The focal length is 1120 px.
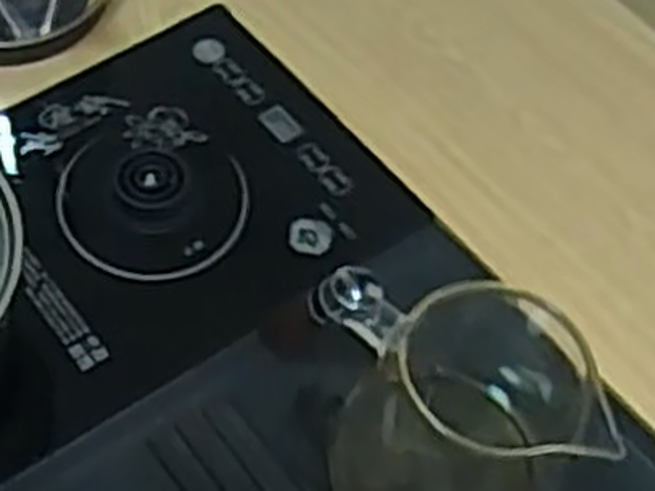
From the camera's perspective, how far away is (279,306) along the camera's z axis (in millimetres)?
582

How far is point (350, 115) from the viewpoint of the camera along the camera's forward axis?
27.55 inches

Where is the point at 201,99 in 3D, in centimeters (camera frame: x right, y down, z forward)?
(-7.6, -8.8, 67.6)

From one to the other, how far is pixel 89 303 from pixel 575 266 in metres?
0.266

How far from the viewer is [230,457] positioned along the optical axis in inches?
21.54

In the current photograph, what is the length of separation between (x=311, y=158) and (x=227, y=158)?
0.050 m

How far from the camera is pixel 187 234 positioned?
0.612 metres

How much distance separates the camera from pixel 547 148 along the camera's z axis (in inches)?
26.39

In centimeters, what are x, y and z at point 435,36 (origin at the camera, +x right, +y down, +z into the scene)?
(6.4, -12.9, 71.6)

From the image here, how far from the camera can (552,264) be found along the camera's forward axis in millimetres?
645

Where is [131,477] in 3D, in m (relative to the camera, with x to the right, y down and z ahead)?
(-0.095, 0.113, 0.537)

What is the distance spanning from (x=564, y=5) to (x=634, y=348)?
231mm

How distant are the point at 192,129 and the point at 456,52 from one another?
169 millimetres

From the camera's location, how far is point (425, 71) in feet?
2.319

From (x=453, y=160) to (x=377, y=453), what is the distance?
0.201m

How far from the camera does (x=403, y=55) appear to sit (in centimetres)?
71.3

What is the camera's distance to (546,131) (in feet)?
2.208
